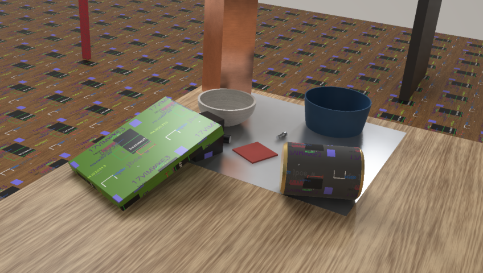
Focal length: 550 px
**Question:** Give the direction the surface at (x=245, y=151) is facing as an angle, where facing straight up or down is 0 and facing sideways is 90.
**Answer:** 0 deg

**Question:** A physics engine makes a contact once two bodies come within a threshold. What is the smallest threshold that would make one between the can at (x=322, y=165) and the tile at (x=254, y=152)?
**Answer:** 62 millimetres

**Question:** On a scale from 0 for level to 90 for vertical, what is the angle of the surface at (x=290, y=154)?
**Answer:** 30 deg

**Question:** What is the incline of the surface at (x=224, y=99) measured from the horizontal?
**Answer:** 64 deg

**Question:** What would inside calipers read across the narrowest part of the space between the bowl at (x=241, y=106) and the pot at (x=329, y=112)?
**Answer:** 87 millimetres

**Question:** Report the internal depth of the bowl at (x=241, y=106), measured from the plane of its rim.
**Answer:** 37 millimetres

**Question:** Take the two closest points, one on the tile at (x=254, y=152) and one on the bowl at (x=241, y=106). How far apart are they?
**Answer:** 52 millimetres

